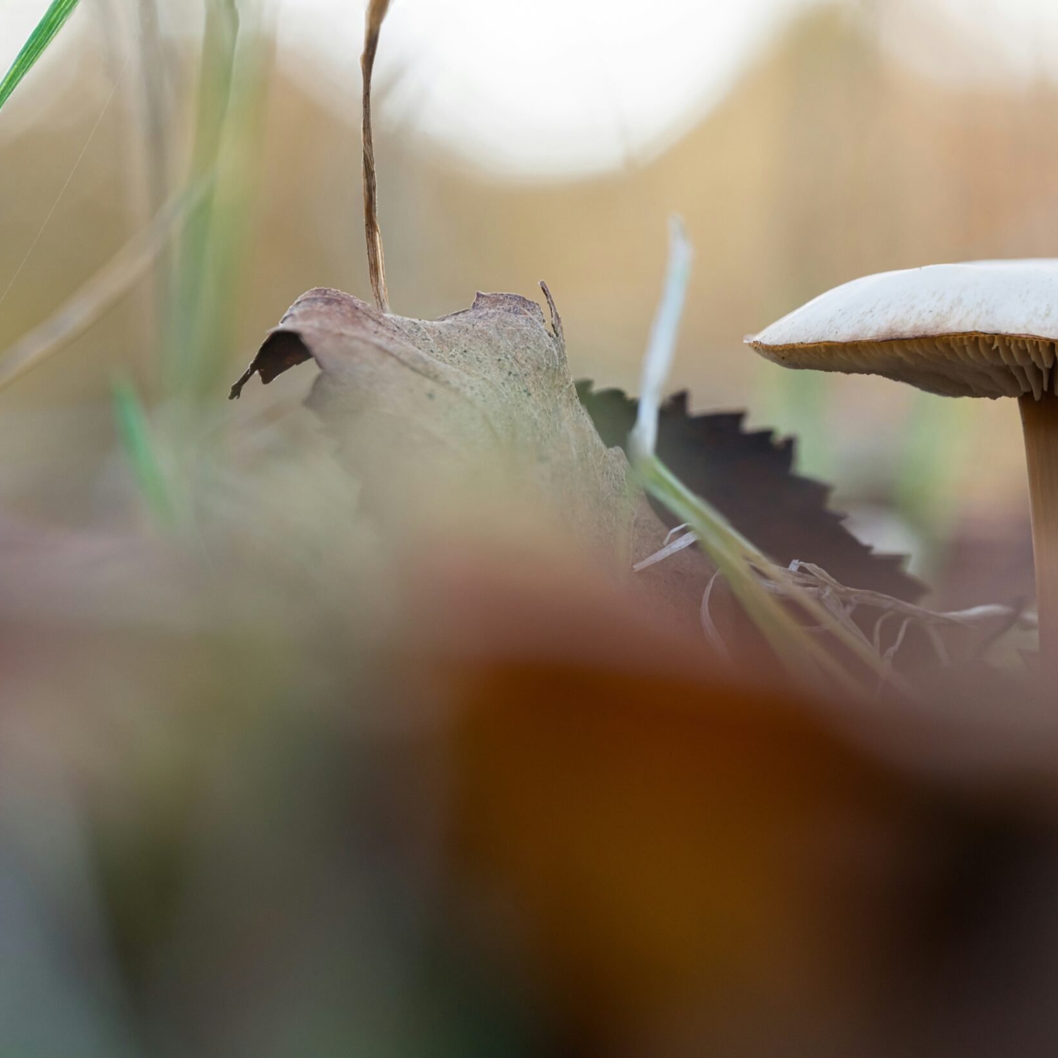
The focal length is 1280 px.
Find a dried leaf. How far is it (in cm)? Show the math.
Location: (458, 415)
Edges: (279, 325), (695, 595)
Size in pixels = √((695 - 279)² + (595 - 325)²) = 496 px
Actual size ≈ 5.0 cm
Depth = focal length × actual size / size in pixels = 1280 × 5.0 / 496 = 12.9 cm
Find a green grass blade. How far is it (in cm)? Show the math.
Location: (143, 453)
Edges: (118, 380), (167, 530)
Size in pixels = √((167 - 118)² + (530 - 380)²) = 158 px
Actual size ≈ 1.3 cm
Depth = focal length × actual size / size in pixels = 1280 × 1.3 / 158 = 10.5 cm
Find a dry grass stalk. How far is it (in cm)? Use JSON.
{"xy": [57, 324], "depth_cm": 12.0}
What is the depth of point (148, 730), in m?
0.074
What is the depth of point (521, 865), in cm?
7.7
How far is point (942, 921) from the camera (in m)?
0.081
